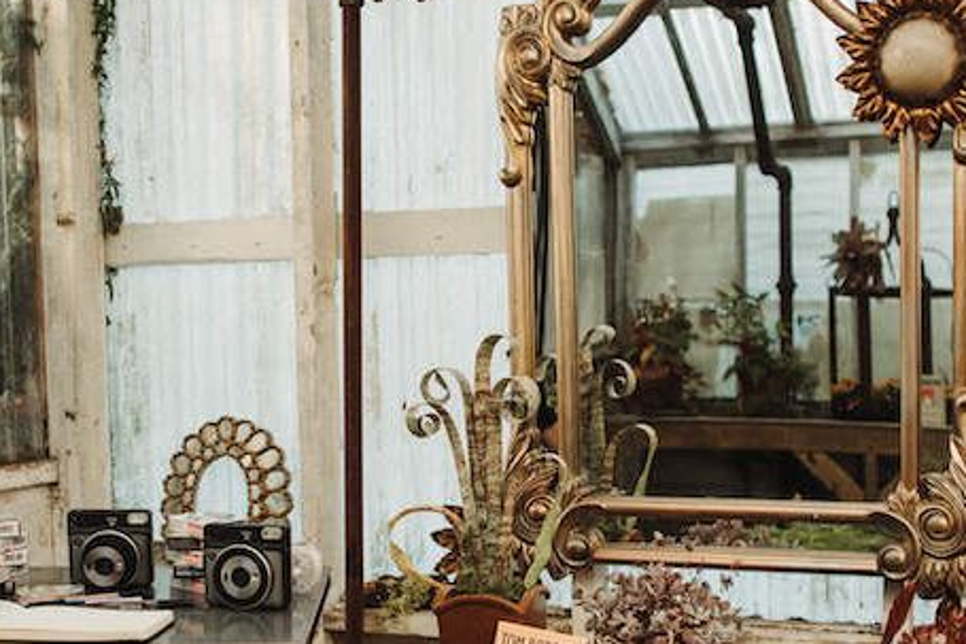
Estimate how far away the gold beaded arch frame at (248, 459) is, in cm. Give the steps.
Edge pixels: (162, 480), (291, 480)
Actual size ≈ 24.6 cm
Size in the image = 291 − 162 = 129 px
Focal length ≈ 1310 px
Distance from the camera = focal length × actual size ÷ size in the image = 1310 × 24.6 ÷ 129 = 249.8 cm
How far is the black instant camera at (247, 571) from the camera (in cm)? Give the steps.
Edge pixels: (247, 521), (247, 611)
Actual size ≈ 13.6 cm
Size in the image = 611 − 521 = 90 px
Distance from the camera = focal length × actual size ÷ size in the image = 1310 × 13.6 ÷ 90 = 198.0 cm
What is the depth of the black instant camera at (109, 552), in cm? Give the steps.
Edge pixels: (109, 508), (109, 594)
Actual size ≈ 13.5 cm
Size in the image = 594 − 508 = 86 px
Distance from the camera = focal length × actual size ÷ size in the image = 1310 × 13.5 ÷ 86 = 205.6 cm
